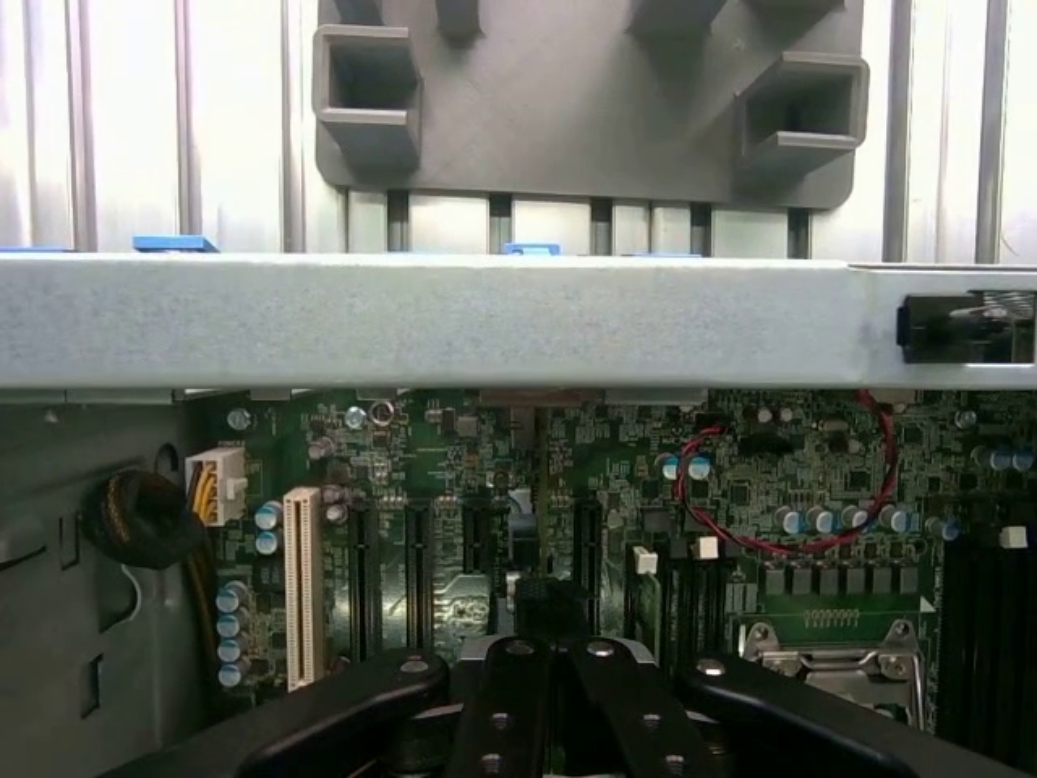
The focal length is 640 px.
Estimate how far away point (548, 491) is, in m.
0.235
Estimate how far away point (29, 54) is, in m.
0.238
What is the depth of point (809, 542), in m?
0.239
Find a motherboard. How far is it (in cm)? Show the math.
Position in the image: (459, 498)
Edge pixels: (214, 549), (943, 561)
Span in the image = √((943 - 214)² + (561 - 549)²) = 729 px
True span ≈ 27.5 cm
Depth = focal length × true span / span in the image = 640 × 27.5 / 729 = 24.1 cm
